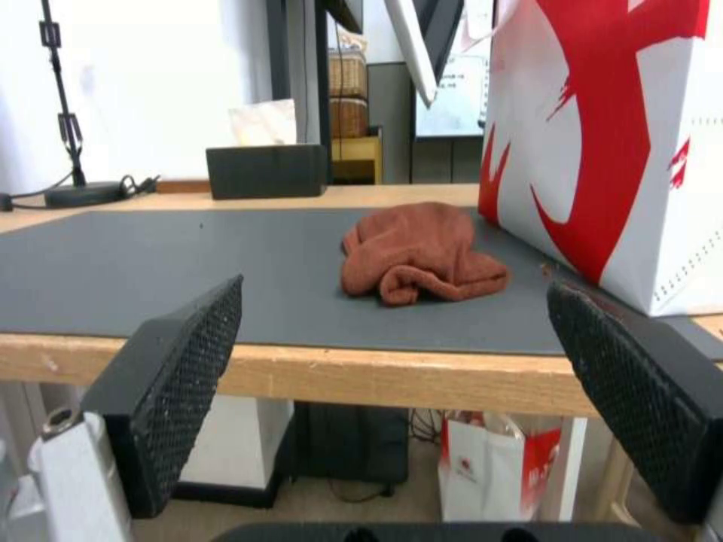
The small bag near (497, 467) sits 975 millimeters from the camera.
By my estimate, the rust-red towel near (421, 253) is 319 millimeters from the camera.
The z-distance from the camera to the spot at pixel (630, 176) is 293 millimeters.
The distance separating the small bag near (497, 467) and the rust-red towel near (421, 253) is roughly 828 millimeters.
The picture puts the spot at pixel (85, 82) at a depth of 1048 millimeters.
